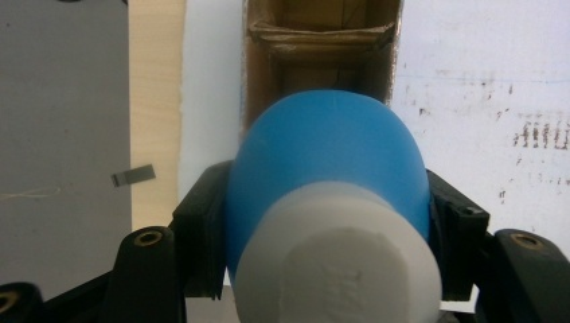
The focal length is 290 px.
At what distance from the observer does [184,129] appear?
392mm

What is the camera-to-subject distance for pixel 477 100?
0.35m

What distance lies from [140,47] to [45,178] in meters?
1.07

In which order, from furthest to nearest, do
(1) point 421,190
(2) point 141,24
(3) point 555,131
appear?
1. (2) point 141,24
2. (3) point 555,131
3. (1) point 421,190

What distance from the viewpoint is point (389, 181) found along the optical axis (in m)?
0.07

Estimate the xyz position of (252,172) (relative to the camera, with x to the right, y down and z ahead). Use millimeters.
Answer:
(-9, 3, 79)

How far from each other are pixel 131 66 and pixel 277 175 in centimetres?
41.0

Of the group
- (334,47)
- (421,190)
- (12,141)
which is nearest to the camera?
(421,190)

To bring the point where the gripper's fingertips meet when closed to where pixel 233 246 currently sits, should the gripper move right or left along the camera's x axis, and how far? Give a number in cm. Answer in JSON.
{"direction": "left", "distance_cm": 2.4}

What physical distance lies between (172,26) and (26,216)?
49.17 inches

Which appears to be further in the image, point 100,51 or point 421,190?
point 100,51

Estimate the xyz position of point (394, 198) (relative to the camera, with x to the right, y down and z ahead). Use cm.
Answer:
(2.7, 0.9, 7.3)

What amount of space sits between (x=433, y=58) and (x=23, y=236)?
1.55 meters

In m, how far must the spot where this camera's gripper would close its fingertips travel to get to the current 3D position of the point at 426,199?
0.04

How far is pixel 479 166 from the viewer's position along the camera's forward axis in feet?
1.17

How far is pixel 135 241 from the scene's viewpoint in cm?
6.7

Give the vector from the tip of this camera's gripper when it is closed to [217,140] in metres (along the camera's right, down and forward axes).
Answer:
(-0.100, -0.036, 0.274)

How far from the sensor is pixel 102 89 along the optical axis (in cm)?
106.4

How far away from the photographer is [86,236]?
115.2 centimetres

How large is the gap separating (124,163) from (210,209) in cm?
117.6

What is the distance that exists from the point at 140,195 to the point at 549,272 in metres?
0.46

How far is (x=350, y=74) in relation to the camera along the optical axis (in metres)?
0.35

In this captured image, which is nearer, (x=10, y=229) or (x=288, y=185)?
(x=288, y=185)

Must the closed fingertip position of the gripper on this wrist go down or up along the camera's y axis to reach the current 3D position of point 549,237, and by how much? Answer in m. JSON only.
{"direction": "down", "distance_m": 0.087}

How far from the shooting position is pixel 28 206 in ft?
3.79

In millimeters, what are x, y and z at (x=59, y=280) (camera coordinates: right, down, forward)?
(-931, 490, 1194)

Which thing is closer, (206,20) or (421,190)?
(421,190)
